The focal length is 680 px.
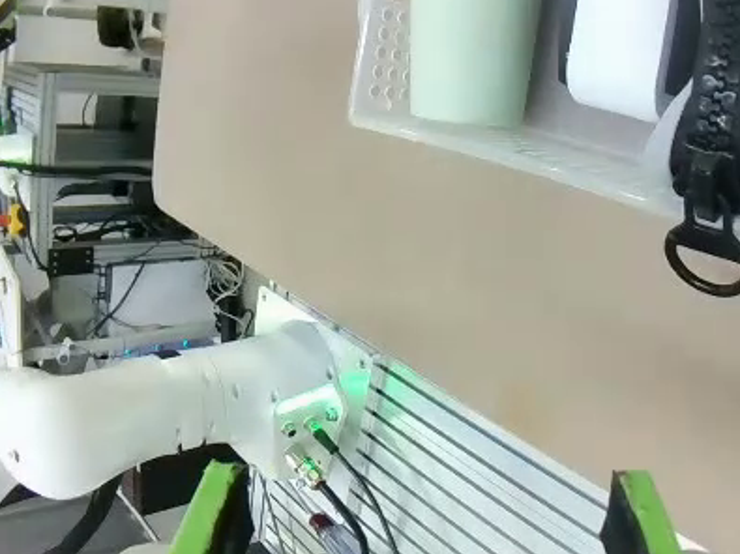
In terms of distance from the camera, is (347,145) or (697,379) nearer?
(697,379)

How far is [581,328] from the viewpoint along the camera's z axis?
384 mm

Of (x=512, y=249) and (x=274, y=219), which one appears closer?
(x=512, y=249)

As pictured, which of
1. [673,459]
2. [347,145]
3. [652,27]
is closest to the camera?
[652,27]

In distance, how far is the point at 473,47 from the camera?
33.8cm

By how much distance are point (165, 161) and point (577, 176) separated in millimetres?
521

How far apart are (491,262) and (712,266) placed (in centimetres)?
14.4

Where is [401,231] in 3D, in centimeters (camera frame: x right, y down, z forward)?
(2.2, -3.2, 47.1)

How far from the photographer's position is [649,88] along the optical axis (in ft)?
0.868

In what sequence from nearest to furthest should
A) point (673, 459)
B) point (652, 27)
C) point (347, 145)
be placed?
1. point (652, 27)
2. point (673, 459)
3. point (347, 145)

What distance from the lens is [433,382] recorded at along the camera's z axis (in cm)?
48.3

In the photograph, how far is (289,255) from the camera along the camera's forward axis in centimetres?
57.3

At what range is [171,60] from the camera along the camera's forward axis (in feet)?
2.117

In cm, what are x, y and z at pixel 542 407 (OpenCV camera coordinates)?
(10.9, 8.2, 41.7)

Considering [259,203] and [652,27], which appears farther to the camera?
[259,203]

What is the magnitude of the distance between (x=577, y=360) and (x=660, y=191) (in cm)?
15.4

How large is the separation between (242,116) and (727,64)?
44.0cm

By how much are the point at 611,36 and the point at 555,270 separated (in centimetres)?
15.5

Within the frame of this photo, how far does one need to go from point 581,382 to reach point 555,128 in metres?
0.151

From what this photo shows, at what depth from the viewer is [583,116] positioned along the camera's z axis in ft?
1.136

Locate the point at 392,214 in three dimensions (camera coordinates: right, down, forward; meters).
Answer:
(0.016, -0.044, 0.476)

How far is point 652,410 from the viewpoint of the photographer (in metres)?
0.360

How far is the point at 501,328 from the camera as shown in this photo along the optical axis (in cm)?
42.9
